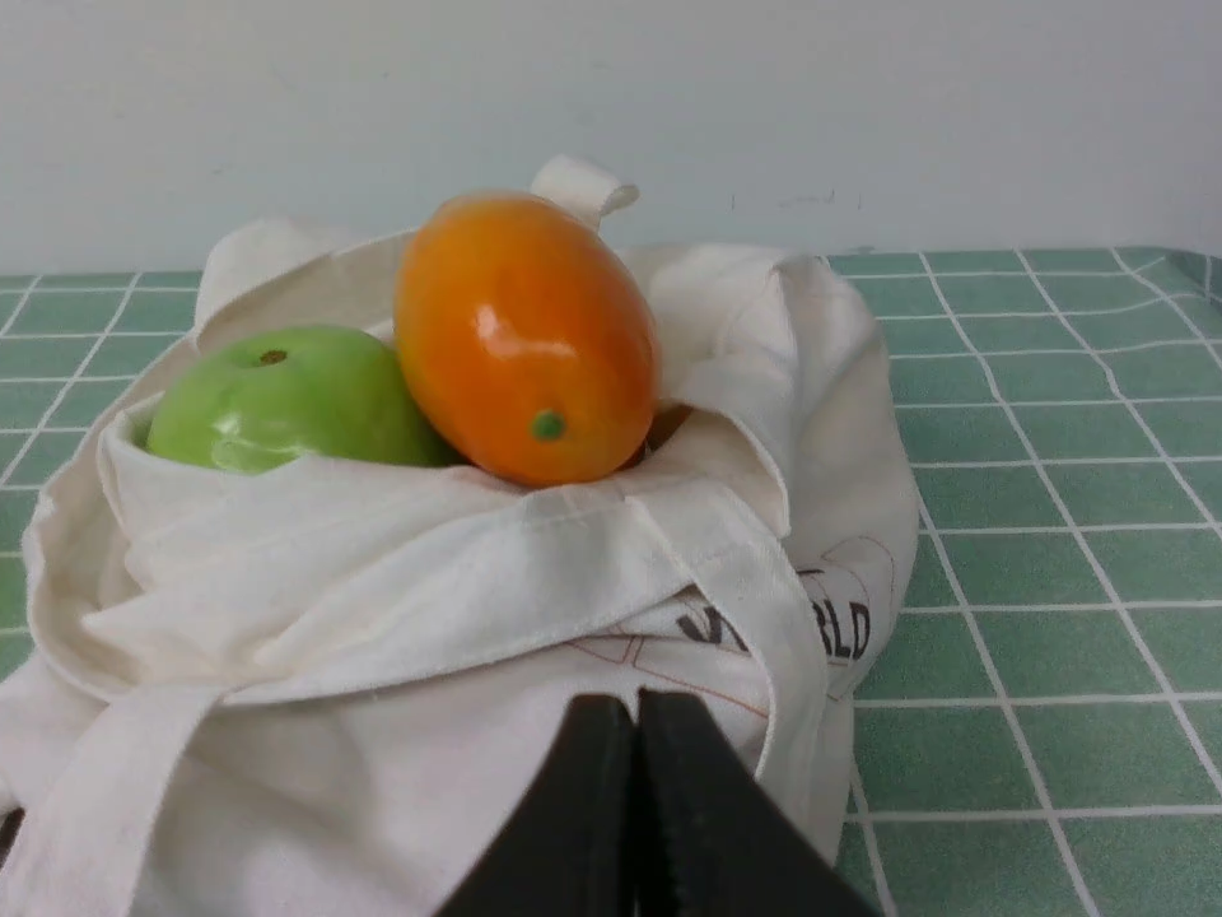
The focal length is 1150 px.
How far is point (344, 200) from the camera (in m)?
0.547
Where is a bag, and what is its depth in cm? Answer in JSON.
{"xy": [332, 600], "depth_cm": 24.3}
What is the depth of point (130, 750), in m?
0.231
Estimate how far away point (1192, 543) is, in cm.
39.2
